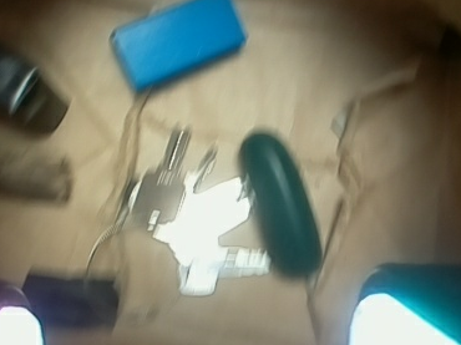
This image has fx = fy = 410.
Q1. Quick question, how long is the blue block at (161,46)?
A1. roughly 6.2 centimetres

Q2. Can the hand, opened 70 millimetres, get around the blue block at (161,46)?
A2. yes

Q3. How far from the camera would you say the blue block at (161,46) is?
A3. roughly 19.7 centimetres

